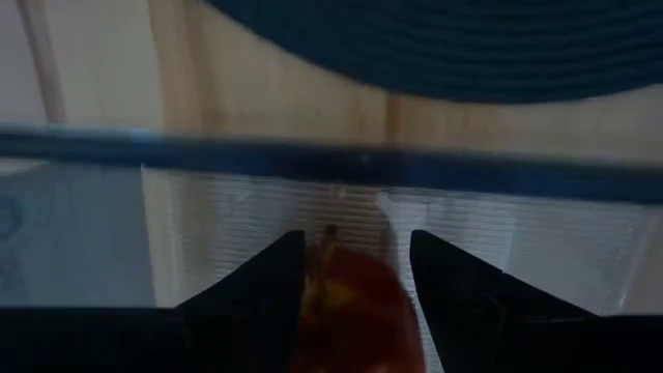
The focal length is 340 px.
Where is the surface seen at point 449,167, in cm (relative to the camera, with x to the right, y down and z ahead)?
(4.9, -1.0, 14.2)

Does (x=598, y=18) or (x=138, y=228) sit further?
(x=138, y=228)

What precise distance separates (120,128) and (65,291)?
0.095m

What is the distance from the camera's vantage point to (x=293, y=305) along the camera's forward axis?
0.086 m

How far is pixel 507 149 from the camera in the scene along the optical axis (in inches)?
5.45

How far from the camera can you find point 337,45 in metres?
0.129

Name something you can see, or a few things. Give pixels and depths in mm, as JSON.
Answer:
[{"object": "red-orange apple", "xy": [357, 312], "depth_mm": 116}, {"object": "stem", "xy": [329, 236], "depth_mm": 153}]

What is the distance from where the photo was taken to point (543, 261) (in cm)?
15.3

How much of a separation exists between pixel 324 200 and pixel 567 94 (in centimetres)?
10.6

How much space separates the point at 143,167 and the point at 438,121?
0.426ft

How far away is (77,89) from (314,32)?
0.105m

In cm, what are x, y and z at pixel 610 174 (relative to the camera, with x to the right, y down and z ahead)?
(11.6, -0.6, 13.9)

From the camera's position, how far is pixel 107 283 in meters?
0.169

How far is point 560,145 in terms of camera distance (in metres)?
0.137

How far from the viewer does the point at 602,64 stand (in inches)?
4.94

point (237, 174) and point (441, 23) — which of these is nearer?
point (441, 23)

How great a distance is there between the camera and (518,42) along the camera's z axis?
125 millimetres
